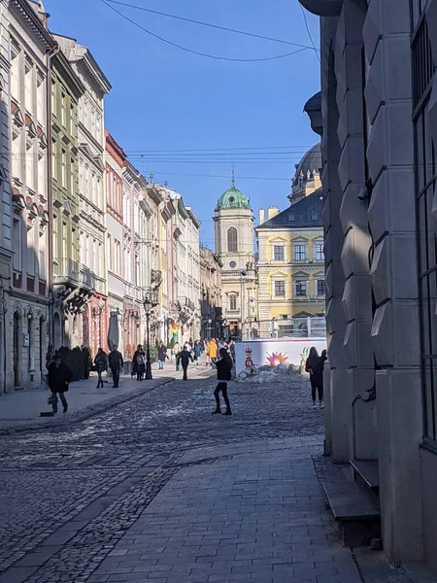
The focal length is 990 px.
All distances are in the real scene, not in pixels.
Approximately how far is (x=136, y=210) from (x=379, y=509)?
64.4m

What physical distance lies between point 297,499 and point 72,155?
40.1 m

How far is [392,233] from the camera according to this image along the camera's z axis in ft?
22.7

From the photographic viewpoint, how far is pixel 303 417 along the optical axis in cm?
2291

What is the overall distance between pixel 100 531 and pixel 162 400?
75.6ft

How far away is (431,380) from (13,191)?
1243 inches

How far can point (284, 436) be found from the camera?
58.7ft

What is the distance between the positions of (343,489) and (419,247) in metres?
3.17

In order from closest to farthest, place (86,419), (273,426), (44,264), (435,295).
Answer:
1. (435,295)
2. (273,426)
3. (86,419)
4. (44,264)

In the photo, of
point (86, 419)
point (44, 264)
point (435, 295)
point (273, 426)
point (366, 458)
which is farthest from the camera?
point (44, 264)

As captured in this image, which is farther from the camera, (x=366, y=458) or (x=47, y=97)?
(x=47, y=97)

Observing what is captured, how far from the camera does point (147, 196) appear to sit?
7631 cm

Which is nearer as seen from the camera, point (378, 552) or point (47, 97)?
point (378, 552)

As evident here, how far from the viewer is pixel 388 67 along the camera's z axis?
6961 mm

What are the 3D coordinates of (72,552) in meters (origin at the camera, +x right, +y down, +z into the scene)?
(-1.22, 2.18, 8.30)

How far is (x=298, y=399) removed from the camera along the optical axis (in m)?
30.5

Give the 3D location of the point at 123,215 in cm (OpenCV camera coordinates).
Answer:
(-626, -504, 6550)

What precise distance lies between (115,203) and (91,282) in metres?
11.7

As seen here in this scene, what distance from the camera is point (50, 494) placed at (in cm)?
1192

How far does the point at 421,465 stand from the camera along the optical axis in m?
6.65

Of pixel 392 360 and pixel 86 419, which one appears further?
pixel 86 419

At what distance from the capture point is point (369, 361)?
10.3m

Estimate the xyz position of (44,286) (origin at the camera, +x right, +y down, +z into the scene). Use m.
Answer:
(-7.38, -0.23, 41.97)
